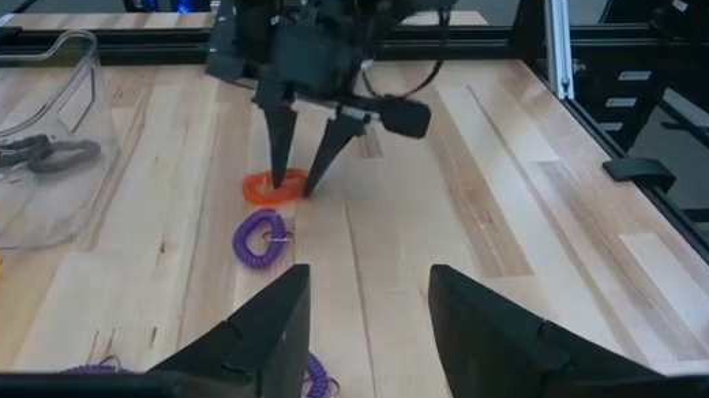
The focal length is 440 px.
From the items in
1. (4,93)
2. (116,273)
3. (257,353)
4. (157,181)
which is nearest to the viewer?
(257,353)

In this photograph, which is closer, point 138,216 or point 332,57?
point 332,57

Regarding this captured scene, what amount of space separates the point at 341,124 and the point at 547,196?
204 mm

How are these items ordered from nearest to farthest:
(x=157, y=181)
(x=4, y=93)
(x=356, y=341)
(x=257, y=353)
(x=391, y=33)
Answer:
(x=257, y=353), (x=356, y=341), (x=157, y=181), (x=4, y=93), (x=391, y=33)

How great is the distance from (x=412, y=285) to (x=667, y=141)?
7.405 ft

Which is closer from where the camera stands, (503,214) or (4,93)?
(503,214)

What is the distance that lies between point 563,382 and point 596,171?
1.452ft

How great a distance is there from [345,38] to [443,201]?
16.8cm

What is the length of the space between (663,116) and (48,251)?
8.630 feet

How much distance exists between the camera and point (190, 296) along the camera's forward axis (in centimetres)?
30.8

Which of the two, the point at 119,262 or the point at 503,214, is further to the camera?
the point at 503,214

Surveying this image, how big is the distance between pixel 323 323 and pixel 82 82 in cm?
26.3

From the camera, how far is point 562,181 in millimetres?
428

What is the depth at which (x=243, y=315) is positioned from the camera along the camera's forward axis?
75mm

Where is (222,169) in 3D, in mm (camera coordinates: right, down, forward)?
(-126, -28, 417)

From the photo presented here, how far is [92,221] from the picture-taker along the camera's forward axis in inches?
14.02

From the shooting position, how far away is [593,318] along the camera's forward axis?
1.029ft

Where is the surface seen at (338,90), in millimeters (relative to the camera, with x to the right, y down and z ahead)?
(-12, -80, 329)

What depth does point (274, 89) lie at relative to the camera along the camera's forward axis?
1.143ft

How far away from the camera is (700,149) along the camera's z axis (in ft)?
6.693

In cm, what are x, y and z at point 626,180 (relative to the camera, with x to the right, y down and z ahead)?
(25.9, -1.7, 43.2)

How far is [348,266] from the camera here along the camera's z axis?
0.337m

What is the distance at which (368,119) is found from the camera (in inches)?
13.83
